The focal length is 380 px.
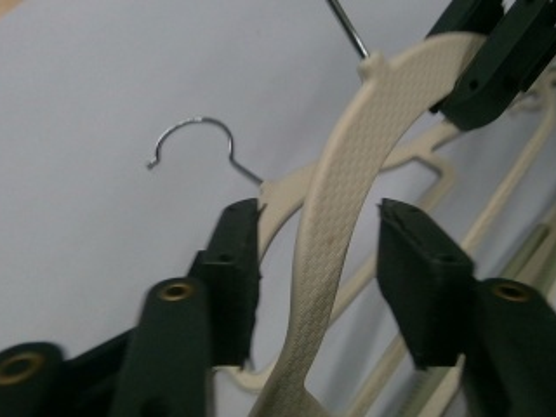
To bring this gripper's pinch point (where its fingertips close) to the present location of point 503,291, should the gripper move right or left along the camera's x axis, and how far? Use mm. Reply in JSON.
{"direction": "right", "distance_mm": 31}

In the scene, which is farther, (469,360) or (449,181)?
(449,181)

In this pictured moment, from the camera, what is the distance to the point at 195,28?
0.291 metres

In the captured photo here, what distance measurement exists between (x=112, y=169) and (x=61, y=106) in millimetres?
75

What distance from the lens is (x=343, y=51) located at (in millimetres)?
264

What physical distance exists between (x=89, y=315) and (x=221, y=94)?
155 millimetres

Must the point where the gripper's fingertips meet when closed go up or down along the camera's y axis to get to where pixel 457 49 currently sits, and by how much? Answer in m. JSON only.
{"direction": "up", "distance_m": 0.057}

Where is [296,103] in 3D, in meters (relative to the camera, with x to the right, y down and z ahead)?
(0.012, -0.067, 0.241)

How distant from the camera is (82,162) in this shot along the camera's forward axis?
230 mm

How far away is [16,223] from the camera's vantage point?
210 mm

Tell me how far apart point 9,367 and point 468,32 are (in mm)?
146

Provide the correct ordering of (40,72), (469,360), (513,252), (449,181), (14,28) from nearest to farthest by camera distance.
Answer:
1. (469,360)
2. (513,252)
3. (449,181)
4. (40,72)
5. (14,28)

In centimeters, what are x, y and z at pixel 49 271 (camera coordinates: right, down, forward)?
(-11.7, 3.3, 19.3)

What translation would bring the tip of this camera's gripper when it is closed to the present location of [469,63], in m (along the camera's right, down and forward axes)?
(0.049, -0.053, 0.003)

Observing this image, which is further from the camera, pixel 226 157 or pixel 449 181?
pixel 226 157

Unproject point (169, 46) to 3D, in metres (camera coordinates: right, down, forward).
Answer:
(-0.082, -0.122, 0.283)

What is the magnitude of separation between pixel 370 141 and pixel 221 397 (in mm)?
121

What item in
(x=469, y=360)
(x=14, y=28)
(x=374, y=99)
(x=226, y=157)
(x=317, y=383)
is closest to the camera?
(x=469, y=360)

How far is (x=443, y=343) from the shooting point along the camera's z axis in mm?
75

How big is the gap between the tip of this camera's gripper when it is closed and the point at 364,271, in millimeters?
75

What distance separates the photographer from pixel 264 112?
240mm

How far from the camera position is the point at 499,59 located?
110 millimetres

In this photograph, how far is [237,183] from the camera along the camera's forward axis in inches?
8.39

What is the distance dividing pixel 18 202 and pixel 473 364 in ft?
0.793

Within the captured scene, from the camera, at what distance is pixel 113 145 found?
0.236 meters

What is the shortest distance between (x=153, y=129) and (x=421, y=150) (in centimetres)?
16.3

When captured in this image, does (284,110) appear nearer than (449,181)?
No
